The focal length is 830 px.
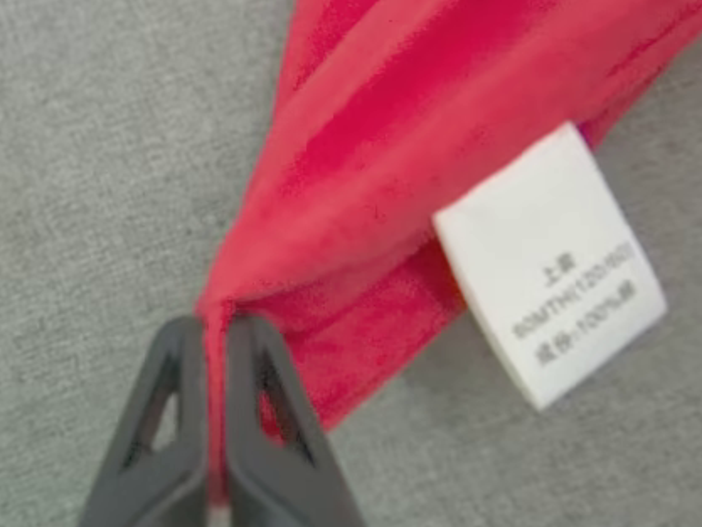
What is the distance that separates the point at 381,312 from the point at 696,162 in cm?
7.3

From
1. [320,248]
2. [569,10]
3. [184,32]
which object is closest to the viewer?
[320,248]

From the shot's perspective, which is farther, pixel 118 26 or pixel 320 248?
pixel 118 26

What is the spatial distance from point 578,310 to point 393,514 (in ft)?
0.152

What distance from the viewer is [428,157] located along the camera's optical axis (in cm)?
12.3

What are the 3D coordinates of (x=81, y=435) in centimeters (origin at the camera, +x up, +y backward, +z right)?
(-3.0, -13.6, -4.5)

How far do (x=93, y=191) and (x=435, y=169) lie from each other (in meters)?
0.069

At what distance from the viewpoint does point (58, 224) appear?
5.92 inches

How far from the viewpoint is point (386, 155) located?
12.5cm

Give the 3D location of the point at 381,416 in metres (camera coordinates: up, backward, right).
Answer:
(-0.026, -0.143, 0.005)

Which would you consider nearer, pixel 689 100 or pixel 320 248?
pixel 320 248

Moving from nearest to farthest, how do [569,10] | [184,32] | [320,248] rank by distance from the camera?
[320,248] < [569,10] < [184,32]

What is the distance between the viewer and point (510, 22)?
0.142 meters

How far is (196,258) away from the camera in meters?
0.150

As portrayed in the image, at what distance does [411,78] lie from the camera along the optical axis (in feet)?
0.436

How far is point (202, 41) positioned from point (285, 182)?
0.207 feet

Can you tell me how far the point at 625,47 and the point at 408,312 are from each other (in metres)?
0.060

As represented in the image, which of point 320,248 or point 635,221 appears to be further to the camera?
point 635,221

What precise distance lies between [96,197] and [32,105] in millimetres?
27

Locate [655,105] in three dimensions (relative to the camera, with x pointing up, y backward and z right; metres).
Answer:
(0.031, -0.171, 0.058)

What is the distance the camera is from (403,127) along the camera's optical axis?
0.427 feet

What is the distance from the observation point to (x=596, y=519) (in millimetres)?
141

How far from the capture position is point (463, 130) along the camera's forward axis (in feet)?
0.414
